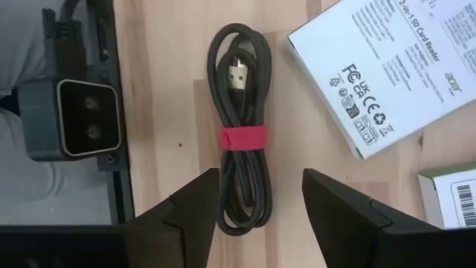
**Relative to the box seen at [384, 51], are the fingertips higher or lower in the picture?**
Lower

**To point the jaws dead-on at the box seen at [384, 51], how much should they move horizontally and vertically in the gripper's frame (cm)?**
Right by 6.8 cm, up by 5.2 cm

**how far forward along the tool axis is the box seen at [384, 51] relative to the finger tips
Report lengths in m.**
0.043 m

